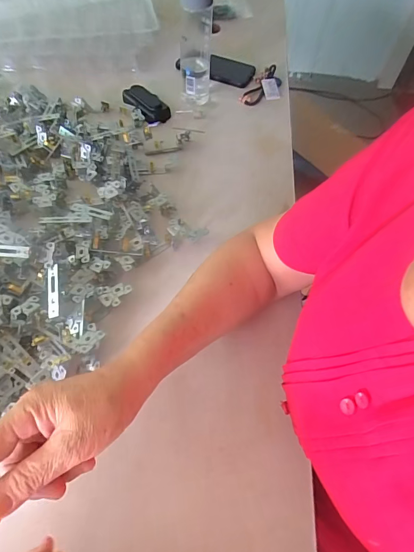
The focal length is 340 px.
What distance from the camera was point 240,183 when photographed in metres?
0.601

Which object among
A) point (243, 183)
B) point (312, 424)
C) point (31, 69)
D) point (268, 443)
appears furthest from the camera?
point (31, 69)

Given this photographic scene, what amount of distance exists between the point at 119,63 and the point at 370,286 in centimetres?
74.1

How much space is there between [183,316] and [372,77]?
2466 millimetres

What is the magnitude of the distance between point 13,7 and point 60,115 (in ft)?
0.809

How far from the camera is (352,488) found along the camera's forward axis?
25.5 centimetres

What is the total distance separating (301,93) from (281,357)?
6.459 ft

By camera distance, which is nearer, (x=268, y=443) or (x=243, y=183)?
(x=268, y=443)

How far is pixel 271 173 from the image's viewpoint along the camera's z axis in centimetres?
60.9

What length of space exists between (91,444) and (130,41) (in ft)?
2.528

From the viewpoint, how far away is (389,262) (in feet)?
0.843

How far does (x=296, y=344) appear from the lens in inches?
12.75

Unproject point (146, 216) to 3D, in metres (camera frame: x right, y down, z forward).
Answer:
(-0.091, -0.090, 0.512)

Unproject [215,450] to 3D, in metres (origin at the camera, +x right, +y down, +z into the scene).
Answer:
(0.010, 0.191, 0.371)

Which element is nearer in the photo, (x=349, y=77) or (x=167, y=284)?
(x=167, y=284)

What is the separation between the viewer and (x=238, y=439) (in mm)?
379

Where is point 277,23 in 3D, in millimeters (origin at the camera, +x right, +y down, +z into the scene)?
(198, -712, 958)

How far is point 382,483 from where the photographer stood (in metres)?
0.238

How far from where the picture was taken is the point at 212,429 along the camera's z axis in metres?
0.382

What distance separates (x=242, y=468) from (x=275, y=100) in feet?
2.208

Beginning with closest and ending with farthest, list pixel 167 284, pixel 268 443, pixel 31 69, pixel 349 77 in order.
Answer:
pixel 268 443 < pixel 167 284 < pixel 31 69 < pixel 349 77

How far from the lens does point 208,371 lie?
1.342 ft

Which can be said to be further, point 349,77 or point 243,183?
point 349,77
